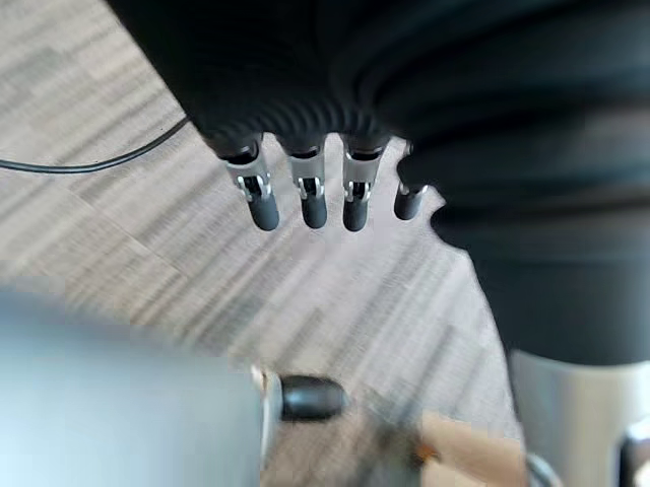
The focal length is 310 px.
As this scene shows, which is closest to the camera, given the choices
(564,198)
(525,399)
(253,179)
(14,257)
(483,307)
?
(564,198)

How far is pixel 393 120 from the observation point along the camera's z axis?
65 mm

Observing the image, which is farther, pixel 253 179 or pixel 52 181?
pixel 52 181

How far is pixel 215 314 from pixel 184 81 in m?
0.45

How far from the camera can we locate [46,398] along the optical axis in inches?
4.04

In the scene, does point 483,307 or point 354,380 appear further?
point 483,307

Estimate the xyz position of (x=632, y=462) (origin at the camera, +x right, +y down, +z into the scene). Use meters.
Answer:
(0.063, 0.044, 0.063)

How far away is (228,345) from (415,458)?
33.0 centimetres

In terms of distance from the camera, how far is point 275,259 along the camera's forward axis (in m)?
0.53

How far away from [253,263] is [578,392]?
1.599 ft

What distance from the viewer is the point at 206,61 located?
6.6cm

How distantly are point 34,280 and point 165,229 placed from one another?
0.596 feet

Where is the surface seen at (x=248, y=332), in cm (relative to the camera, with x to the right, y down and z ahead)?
(-13.2, 12.3, 47.7)

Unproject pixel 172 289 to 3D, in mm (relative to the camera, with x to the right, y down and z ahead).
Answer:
(-247, 56, 472)

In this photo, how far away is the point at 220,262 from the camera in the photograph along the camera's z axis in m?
0.50

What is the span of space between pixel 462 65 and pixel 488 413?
1.923 ft

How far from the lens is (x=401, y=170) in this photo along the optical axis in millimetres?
75

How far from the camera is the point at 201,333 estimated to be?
461 millimetres

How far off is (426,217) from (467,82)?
1.935 ft

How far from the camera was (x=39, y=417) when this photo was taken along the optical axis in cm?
9.9

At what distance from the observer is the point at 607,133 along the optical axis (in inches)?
1.78

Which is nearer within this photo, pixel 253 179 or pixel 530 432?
pixel 530 432

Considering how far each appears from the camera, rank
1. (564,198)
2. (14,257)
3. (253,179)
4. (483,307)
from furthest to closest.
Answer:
(483,307), (14,257), (253,179), (564,198)
